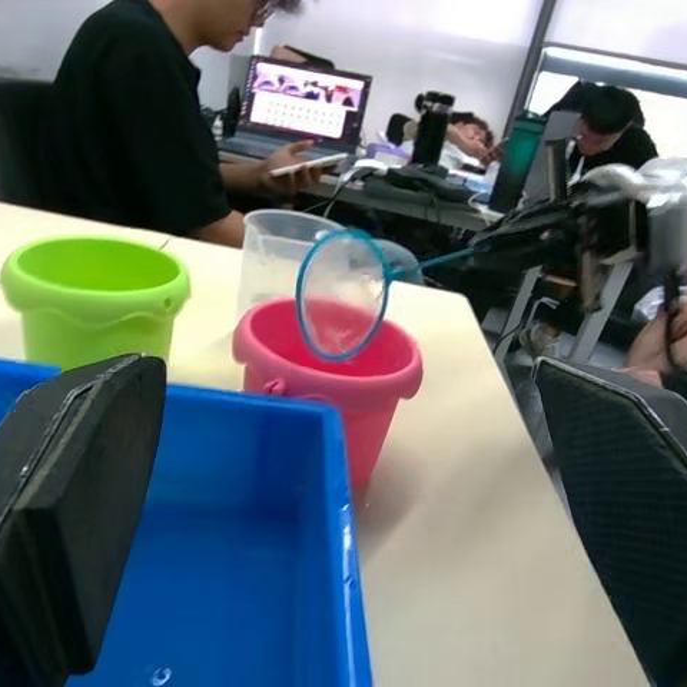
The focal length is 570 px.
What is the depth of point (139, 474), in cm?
8.3
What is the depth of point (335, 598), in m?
0.192
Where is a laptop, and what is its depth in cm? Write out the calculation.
Position in the image: (294, 106)
Edge pixels: (241, 104), (360, 125)
Size in the image = √((360 − 241)² + (125 − 104)²) = 121 px
True size ≈ 31.8 cm
Depth = focal length × true size ÷ size in the image = 570 × 31.8 ÷ 121 = 149.8 cm
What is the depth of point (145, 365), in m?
0.086
